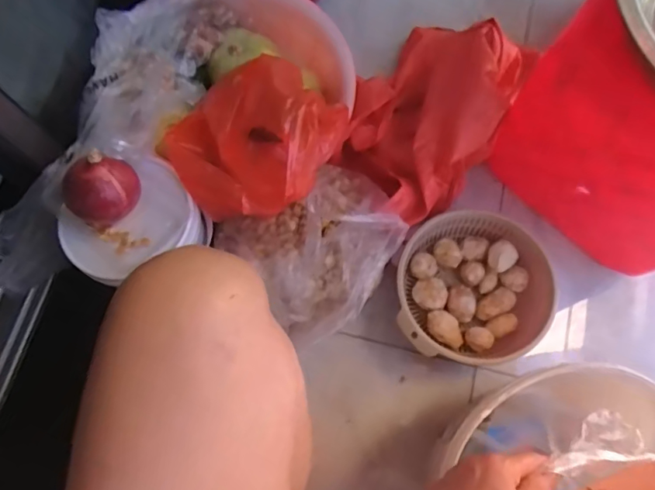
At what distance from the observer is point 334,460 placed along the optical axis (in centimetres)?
68.3

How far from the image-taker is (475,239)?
2.385 feet

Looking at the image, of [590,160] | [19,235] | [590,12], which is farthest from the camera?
[19,235]

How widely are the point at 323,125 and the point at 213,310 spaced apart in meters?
0.321

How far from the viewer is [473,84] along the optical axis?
2.102 feet

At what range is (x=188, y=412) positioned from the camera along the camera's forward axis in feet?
0.985

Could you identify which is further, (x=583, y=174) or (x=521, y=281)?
(x=521, y=281)

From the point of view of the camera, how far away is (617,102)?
20.83 inches

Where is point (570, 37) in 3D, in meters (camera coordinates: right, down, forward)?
(0.264, -0.226, 0.536)

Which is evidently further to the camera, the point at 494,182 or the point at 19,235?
the point at 494,182

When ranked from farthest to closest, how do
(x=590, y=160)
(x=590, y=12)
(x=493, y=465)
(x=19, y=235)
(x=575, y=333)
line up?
(x=575, y=333)
(x=19, y=235)
(x=590, y=160)
(x=590, y=12)
(x=493, y=465)

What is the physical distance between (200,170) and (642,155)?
1.651 ft

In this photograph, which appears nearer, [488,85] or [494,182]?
[488,85]

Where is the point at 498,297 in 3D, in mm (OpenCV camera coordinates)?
(249, 76, 716)

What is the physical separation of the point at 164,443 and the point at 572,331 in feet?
2.190

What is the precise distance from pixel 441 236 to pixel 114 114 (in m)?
0.478

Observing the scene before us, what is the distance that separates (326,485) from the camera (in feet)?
2.221

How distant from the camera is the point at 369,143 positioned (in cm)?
72.4

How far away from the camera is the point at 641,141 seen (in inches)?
20.83

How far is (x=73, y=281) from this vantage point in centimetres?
73.0

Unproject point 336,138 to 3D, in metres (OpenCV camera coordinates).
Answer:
(0.011, -0.127, 0.585)

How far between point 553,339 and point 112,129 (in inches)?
27.57

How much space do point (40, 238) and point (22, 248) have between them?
2.6 centimetres
